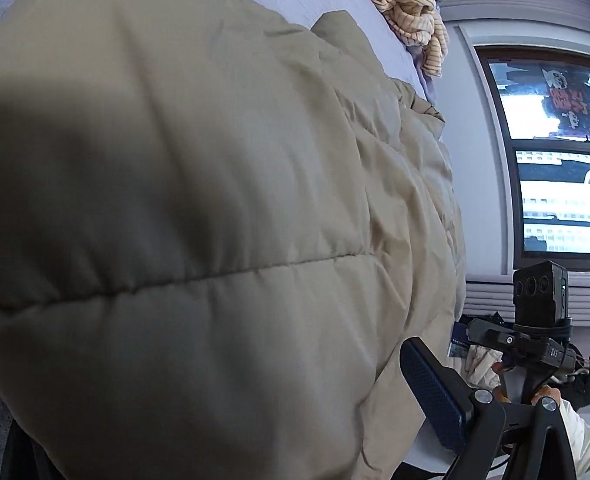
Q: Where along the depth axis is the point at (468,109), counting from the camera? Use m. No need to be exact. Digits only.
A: 1.14
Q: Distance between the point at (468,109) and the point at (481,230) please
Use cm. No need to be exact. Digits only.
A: 67
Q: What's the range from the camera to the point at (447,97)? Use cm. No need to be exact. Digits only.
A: 120
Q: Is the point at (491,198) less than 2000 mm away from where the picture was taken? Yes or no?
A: yes
